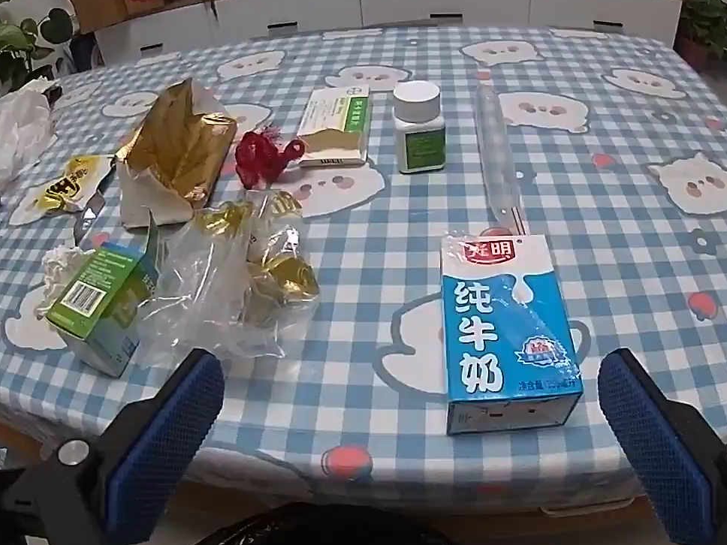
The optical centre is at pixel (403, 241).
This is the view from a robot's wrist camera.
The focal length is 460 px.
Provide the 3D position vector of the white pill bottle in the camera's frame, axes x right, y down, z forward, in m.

(0.002, -0.081, 0.355)

